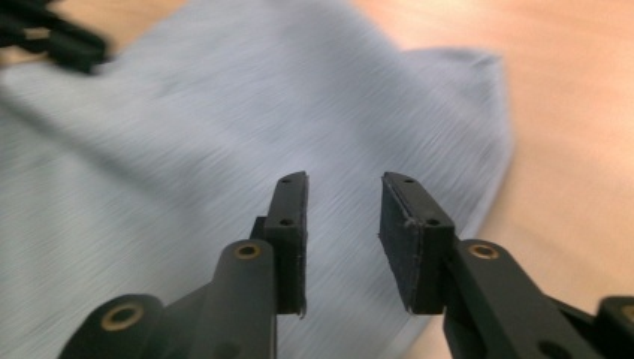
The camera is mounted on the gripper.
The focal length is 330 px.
Depth to point column 123, row 100, please.
Answer: 26.2 cm
Along the viewing direction, how far away is point column 298, row 169?
Answer: 19.5 cm
For point column 97, row 75 and point column 18, row 171, which is farther from the camera?
Answer: point column 97, row 75
